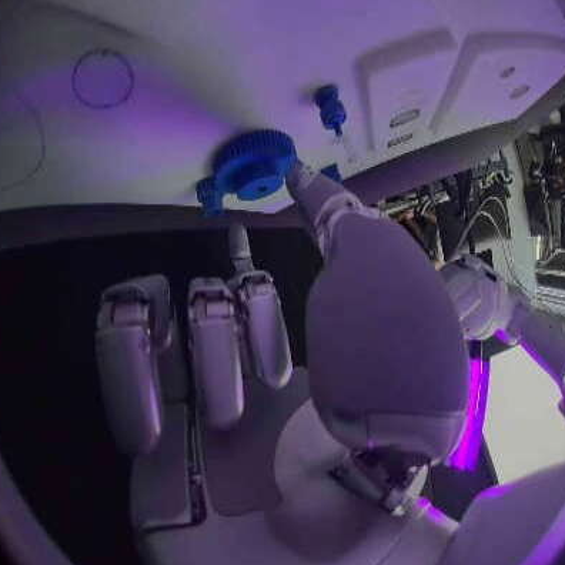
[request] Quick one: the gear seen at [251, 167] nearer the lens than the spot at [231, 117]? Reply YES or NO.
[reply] NO.
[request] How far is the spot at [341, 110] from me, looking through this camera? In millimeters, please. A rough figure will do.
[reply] Roughly 79 mm.
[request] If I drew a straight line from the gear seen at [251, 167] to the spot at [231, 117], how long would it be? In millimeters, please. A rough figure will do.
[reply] Roughly 31 mm.
